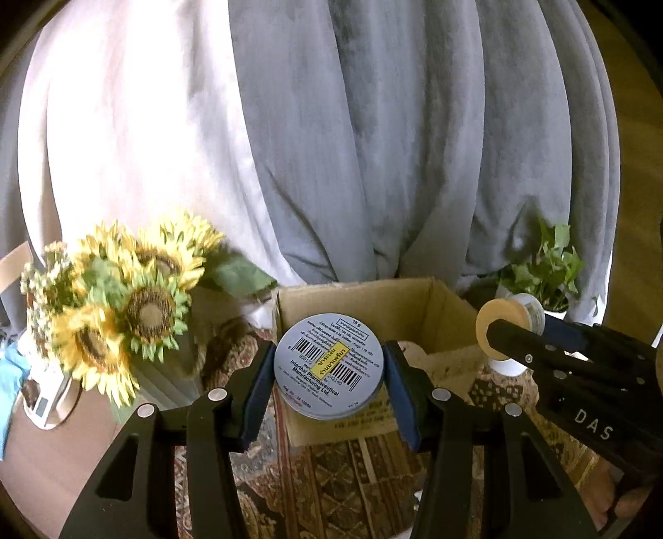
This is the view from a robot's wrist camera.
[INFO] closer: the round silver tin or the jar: round silver tin
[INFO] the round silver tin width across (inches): 1.8
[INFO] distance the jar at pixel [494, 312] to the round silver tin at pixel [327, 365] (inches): 4.2
